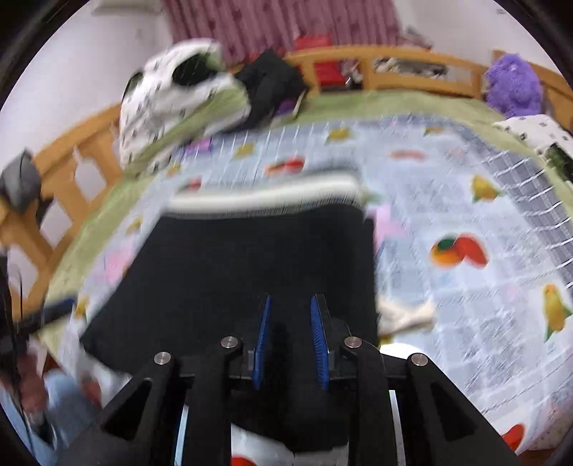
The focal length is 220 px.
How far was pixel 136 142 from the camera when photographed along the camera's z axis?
660 mm

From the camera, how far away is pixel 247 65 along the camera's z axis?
0.708 m

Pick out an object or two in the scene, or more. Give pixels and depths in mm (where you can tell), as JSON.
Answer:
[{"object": "pants", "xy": [233, 269]}, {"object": "white cloth scrap", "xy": [405, 315], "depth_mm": 181}]

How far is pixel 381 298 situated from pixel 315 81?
39.91 inches

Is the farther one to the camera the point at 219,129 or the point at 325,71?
the point at 325,71

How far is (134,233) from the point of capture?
1.348 feet

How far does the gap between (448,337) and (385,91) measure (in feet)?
3.446

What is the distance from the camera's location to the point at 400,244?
239 mm

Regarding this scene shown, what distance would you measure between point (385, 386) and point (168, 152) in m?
0.861

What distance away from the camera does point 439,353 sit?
0.471 feet

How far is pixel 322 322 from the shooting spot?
0.097 meters

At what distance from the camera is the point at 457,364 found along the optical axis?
0.129 m

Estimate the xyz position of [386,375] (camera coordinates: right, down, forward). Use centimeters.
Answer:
(3.4, 4.6, 6.3)

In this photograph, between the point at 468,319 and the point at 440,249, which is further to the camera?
the point at 440,249

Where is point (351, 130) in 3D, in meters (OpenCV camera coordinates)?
(0.150, -0.283, 0.480)

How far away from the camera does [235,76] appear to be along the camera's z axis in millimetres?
727

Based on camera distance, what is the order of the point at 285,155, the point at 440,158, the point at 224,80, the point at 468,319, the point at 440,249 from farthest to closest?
the point at 224,80 → the point at 285,155 → the point at 440,158 → the point at 440,249 → the point at 468,319

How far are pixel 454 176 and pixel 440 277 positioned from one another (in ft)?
0.741
